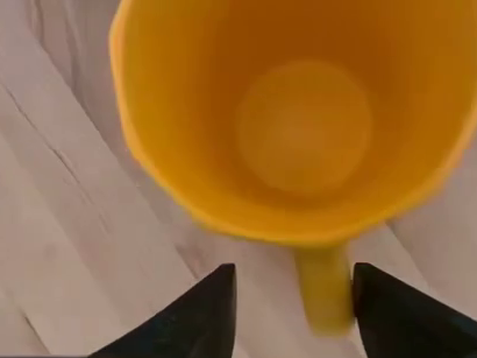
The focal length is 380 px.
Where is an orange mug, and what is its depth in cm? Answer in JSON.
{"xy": [304, 104], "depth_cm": 17.4}
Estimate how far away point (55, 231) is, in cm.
20.0
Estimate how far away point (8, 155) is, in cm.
20.3
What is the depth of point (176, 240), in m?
0.191
